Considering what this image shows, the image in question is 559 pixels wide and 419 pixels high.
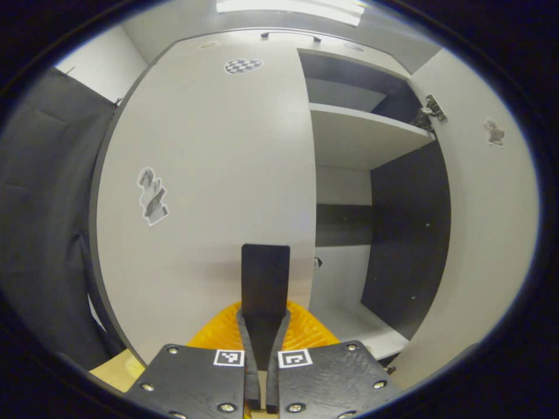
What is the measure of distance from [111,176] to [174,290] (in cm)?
15.3

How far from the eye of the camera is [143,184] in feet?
0.466

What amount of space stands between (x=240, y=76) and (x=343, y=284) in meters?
0.557

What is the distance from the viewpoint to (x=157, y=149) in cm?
14.6

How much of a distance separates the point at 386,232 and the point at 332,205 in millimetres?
162

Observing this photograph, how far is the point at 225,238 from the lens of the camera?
0.489 ft

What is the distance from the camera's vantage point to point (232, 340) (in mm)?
75

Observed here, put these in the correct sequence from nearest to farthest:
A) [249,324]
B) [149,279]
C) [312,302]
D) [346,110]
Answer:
[249,324] → [149,279] → [346,110] → [312,302]

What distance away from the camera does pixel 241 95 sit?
0.162m

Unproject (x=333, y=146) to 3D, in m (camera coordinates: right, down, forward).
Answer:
(0.106, -0.138, 0.331)

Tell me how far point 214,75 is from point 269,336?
29.8 centimetres

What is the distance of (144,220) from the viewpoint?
0.457ft

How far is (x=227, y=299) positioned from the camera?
0.144m

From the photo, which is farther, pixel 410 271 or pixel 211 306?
pixel 410 271

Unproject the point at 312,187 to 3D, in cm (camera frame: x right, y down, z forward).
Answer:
(3.0, -2.2, 16.3)

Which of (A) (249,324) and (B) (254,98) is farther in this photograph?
(B) (254,98)

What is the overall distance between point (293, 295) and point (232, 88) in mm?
251

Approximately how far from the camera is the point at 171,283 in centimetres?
13.8

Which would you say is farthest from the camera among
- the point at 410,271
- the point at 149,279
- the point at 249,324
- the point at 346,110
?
the point at 410,271

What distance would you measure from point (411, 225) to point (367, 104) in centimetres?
35.2

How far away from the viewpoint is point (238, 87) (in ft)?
0.534

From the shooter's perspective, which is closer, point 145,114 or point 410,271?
point 145,114

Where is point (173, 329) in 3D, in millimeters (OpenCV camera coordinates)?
(-108, 145, 133)
